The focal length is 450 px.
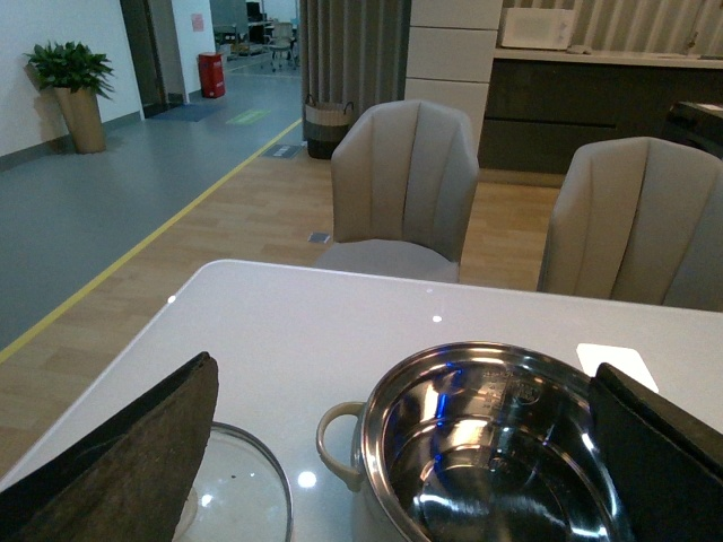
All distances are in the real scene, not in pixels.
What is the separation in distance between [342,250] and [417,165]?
38.1 cm

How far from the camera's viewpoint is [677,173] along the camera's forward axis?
1.075 meters

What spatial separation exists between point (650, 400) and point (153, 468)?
91 mm

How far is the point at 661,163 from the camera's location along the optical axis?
109.7 cm

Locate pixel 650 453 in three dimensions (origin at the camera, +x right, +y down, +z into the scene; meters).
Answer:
(0.053, 0.032, 0.081)

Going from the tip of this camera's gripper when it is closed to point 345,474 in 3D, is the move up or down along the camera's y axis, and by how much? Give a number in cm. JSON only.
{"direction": "down", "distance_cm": 12.9}

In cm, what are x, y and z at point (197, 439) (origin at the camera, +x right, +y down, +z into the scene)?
(-3.3, 3.2, 9.0)

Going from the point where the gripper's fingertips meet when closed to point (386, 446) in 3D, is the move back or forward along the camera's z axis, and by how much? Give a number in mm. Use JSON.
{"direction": "forward", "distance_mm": 273}

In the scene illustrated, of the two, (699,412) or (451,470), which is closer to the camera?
(451,470)

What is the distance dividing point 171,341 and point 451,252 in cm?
103.3

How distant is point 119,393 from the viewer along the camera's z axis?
574 mm

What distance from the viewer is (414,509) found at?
0.395 m

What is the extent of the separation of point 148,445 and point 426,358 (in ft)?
1.229

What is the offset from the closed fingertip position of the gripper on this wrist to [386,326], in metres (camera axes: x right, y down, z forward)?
(0.033, 0.056, 0.610)

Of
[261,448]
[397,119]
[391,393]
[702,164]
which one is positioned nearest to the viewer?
[391,393]

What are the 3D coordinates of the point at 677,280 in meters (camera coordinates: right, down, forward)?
(0.807, 0.007, 1.140)

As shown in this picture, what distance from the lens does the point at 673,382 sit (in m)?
0.626

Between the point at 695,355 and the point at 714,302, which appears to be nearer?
the point at 695,355

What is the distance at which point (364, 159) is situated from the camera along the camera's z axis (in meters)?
1.502

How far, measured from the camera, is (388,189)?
5.121 feet

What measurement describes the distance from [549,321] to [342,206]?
3.081 feet

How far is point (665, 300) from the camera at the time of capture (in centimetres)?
117.6

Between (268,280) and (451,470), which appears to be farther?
(268,280)

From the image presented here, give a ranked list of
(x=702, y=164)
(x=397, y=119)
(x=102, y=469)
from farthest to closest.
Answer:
(x=397, y=119) > (x=702, y=164) > (x=102, y=469)

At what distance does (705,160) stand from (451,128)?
0.674 meters

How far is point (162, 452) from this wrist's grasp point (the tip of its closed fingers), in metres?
0.050

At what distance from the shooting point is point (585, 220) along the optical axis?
113.2 cm
